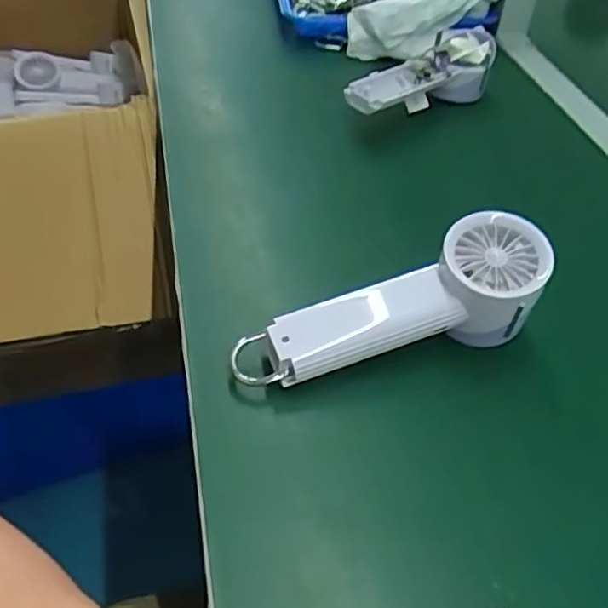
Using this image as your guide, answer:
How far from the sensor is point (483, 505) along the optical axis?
424 millimetres

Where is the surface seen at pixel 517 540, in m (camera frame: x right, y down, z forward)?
(0.143, 0.158, 0.428)

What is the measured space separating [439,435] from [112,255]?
1.501 ft

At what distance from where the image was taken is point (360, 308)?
15.01 inches

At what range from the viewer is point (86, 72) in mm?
964

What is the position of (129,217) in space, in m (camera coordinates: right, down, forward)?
(-0.183, -0.091, 0.670)

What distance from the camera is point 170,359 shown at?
857 millimetres

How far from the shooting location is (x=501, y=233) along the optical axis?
15.23 inches

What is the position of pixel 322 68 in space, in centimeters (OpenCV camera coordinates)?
(2.0, -25.6, 69.3)

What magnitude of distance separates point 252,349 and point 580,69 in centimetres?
122.4

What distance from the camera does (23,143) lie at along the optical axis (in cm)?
58.7

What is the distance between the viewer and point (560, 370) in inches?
21.76

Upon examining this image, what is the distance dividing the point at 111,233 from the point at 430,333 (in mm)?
434

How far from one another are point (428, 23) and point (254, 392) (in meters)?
0.504

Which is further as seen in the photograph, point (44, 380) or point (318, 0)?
point (44, 380)

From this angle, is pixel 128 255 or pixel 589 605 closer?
pixel 589 605

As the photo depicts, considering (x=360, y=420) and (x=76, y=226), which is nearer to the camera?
(x=360, y=420)

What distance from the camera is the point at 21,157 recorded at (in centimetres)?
60.4

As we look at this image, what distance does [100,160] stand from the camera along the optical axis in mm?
595

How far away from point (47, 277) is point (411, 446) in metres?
0.531

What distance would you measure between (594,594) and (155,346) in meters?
0.572

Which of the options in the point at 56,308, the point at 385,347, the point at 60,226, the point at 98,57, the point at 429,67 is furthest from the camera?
the point at 98,57

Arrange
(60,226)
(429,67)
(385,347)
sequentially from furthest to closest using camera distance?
(60,226) → (429,67) → (385,347)
